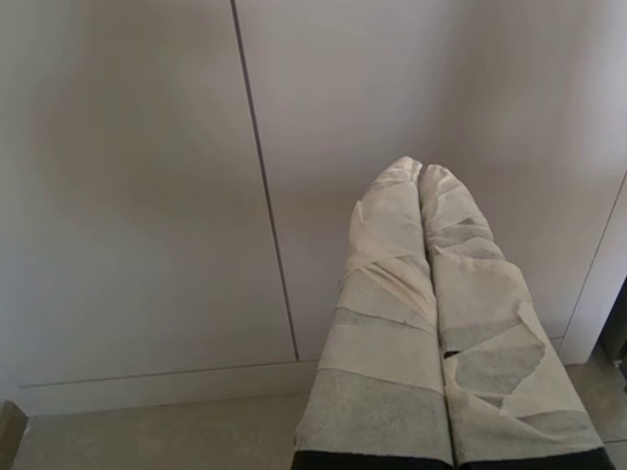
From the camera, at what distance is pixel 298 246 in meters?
0.812

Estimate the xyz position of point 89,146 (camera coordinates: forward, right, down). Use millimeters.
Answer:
(674, -241, -96)

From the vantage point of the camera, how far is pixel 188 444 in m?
1.053

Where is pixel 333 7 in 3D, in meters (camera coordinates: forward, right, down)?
(0.567, 0.019, -0.215)

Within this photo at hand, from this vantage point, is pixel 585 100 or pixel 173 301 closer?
pixel 585 100

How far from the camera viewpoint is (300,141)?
2.248 ft

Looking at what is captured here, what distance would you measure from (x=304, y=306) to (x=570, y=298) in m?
0.426

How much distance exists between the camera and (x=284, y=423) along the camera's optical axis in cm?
105.3

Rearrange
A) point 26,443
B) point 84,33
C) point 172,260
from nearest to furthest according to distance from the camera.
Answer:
1. point 84,33
2. point 172,260
3. point 26,443

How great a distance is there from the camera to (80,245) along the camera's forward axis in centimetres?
78.7

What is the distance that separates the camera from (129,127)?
2.159 feet

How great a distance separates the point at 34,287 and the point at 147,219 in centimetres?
20.7

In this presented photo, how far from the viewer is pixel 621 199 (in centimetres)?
78.0

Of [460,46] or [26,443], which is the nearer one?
[460,46]

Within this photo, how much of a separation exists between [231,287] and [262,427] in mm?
318

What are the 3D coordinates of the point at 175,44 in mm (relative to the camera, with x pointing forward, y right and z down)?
(588, -132, -184)

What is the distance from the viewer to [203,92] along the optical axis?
24.85 inches

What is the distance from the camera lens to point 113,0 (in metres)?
0.554

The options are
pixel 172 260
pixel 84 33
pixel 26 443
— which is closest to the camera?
pixel 84 33

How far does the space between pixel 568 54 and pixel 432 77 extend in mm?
147

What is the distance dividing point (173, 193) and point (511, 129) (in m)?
0.404

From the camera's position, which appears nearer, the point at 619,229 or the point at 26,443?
the point at 619,229

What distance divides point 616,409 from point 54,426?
0.975m
